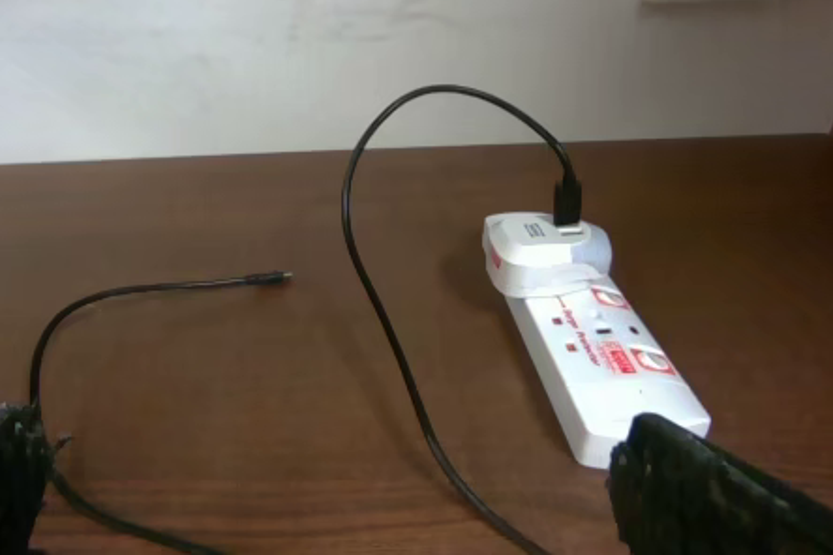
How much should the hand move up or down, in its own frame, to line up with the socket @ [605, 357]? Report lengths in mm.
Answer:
down by 127 millimeters
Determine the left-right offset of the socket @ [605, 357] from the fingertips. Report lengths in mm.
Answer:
right by 139 millimeters
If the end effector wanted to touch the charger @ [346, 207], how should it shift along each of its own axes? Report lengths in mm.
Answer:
right by 5 millimeters, down by 111 millimeters and forward by 344 millimeters
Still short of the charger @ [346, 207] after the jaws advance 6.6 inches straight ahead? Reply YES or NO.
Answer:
YES
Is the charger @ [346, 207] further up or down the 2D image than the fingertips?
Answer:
up
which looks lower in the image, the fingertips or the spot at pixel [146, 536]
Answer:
the spot at pixel [146, 536]
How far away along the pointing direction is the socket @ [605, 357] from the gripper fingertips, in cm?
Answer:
18.6 centimeters
